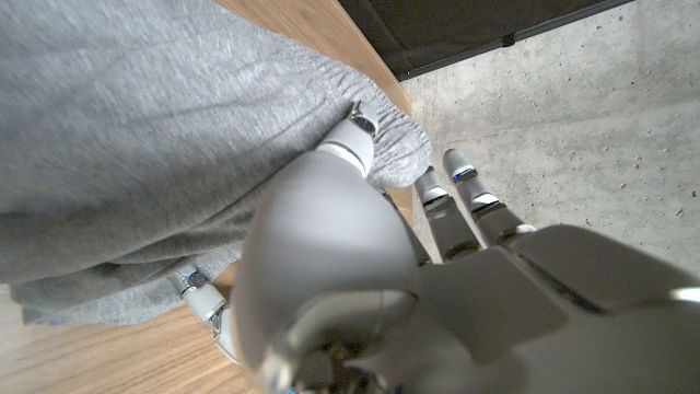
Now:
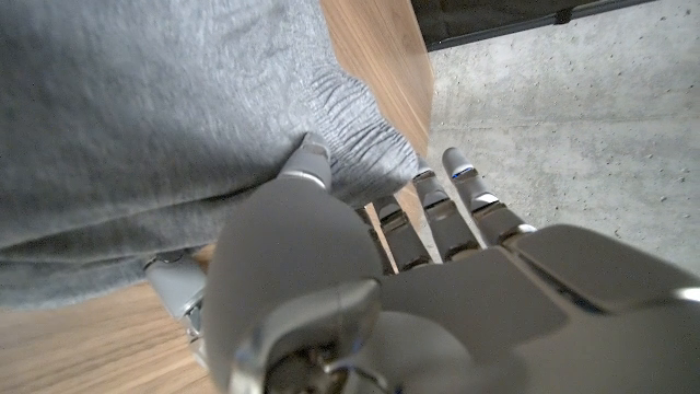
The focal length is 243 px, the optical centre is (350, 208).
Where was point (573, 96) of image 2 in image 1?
[532, 103]
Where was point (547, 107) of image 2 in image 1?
[511, 115]
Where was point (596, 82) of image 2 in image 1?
[550, 89]
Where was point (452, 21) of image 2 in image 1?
[414, 56]
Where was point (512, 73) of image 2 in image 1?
[477, 89]
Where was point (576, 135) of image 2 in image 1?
[540, 137]
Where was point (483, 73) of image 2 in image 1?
[453, 92]
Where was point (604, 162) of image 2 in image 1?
[567, 158]
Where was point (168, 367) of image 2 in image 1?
[206, 371]
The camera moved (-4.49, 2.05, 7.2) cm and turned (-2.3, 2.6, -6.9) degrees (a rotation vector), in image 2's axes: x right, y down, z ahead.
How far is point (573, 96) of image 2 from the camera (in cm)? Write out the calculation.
In image 1: (532, 103)
Lens distortion: small, but non-square pixels can throw off triangulation
Depth by eye ≈ 53.7 cm
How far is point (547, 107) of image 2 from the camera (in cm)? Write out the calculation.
In image 1: (511, 115)
Lens distortion: small, but non-square pixels can throw off triangulation
Depth by eye ≈ 55.9 cm
